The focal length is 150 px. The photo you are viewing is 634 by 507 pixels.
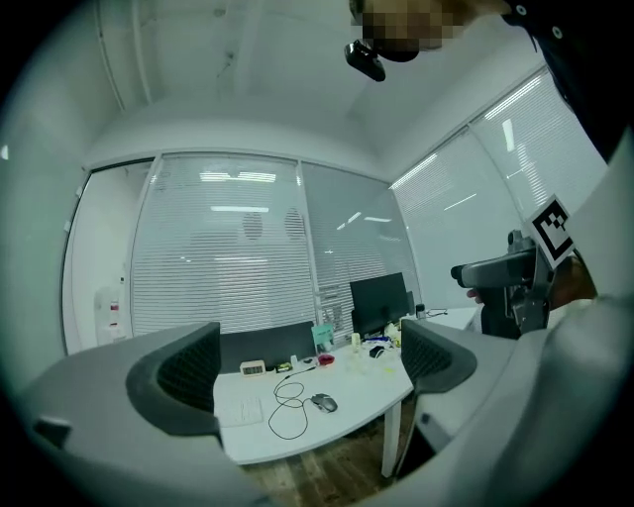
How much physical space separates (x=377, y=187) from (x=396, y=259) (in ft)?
3.013

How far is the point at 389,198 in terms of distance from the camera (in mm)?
1759

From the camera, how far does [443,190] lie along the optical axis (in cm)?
127.6

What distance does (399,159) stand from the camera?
1.667 meters

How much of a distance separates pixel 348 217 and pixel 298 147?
892 millimetres

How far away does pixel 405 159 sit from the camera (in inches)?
62.99

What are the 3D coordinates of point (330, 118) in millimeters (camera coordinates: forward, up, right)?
(1737, 1940, 205)

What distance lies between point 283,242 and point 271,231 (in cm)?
11.9

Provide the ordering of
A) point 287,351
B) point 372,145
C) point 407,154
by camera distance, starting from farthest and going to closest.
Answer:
1. point 372,145
2. point 407,154
3. point 287,351

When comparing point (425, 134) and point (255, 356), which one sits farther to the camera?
point (425, 134)

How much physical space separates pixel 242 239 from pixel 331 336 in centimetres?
92.8

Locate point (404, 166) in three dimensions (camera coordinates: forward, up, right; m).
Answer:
(1.630, 1.112, 1.150)

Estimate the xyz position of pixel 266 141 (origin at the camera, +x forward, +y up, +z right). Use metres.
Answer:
(1.218, 1.078, -0.476)

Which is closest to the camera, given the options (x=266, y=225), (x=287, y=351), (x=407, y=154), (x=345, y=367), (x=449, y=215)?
(x=345, y=367)

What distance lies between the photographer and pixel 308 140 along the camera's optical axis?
1.434 metres

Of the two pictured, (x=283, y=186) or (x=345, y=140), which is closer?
(x=283, y=186)

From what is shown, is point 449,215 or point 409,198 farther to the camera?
point 409,198

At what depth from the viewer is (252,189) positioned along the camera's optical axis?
1.086m

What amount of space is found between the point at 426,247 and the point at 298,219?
4.858 ft

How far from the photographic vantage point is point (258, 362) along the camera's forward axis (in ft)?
2.377

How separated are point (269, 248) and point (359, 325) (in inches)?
33.31

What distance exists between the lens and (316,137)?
4.914ft

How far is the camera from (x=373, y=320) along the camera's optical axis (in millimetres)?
1039
